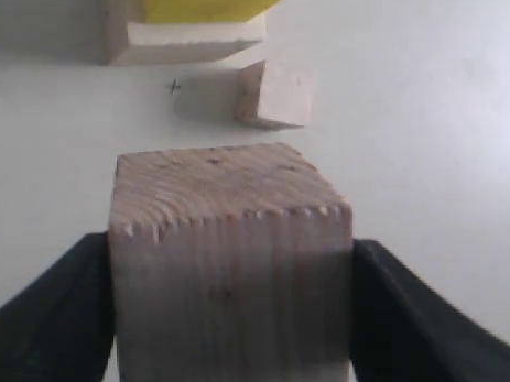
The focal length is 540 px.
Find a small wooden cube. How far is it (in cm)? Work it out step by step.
Pixel: (229, 238)
Edge pixels: (114, 282), (349, 282)
Size in pixels = 349 − 114 = 235 px
True size ≈ 4.5 cm
Depth = focal length × true size / size in pixels = 540 × 4.5 / 235 = 10.3 cm
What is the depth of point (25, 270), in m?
0.339
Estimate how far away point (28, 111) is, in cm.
34.2
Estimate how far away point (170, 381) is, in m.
0.065
